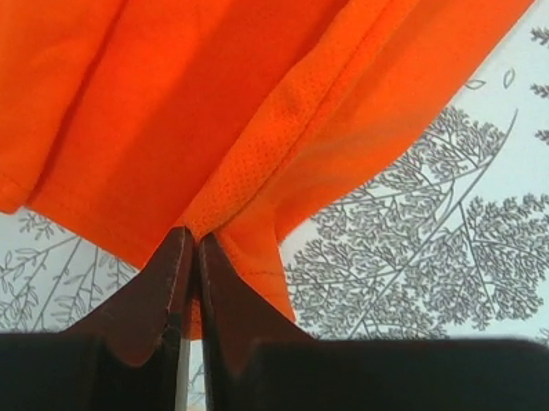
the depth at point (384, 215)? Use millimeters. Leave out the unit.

221

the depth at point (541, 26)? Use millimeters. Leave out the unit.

203

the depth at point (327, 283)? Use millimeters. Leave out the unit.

228

